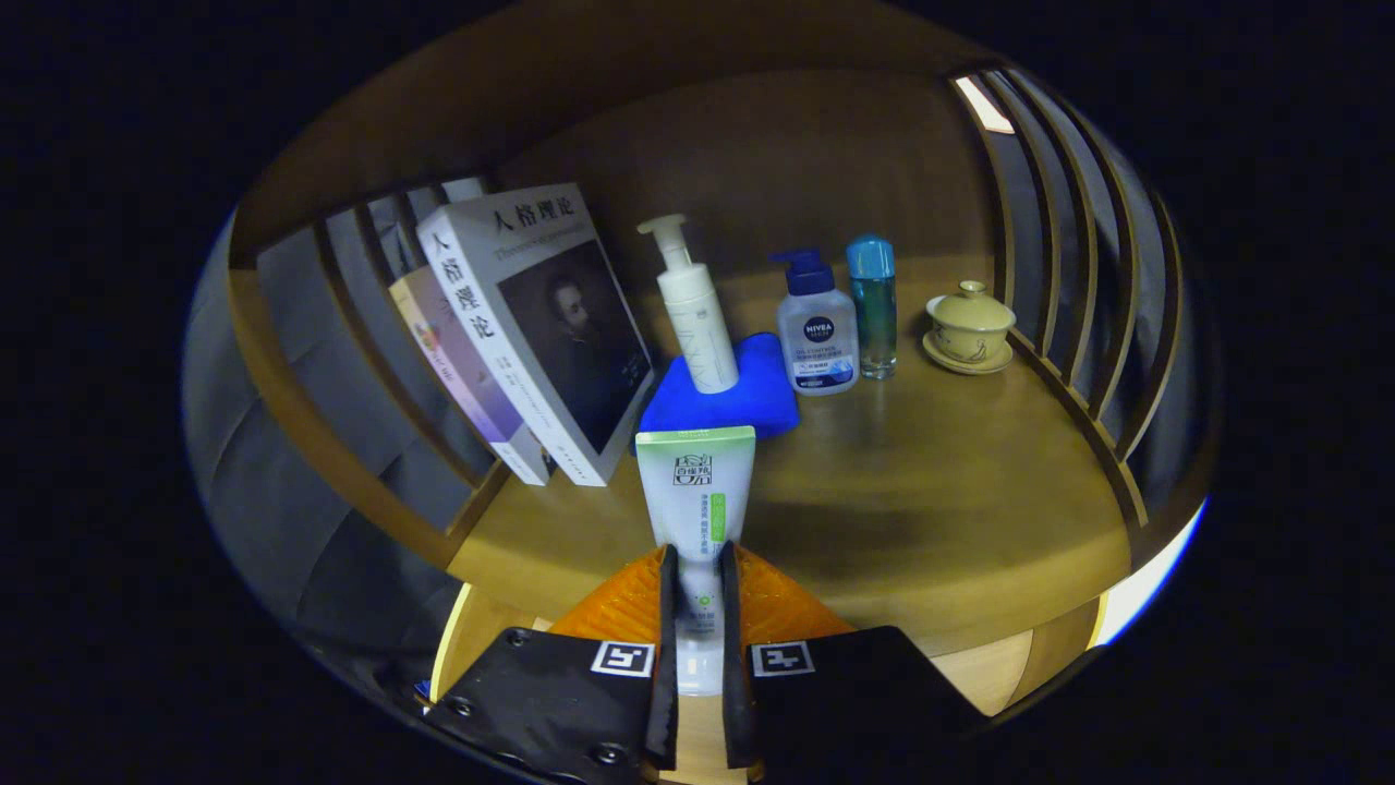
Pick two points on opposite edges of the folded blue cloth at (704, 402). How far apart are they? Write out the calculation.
Physical size ≈ 13.3 cm
Edge pixels: (640, 421), (788, 379)
Apparent size = √((788 - 640)² + (421 - 379)²) = 154 px
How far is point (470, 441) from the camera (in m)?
0.293
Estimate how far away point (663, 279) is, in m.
0.270
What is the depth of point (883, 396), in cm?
27.8
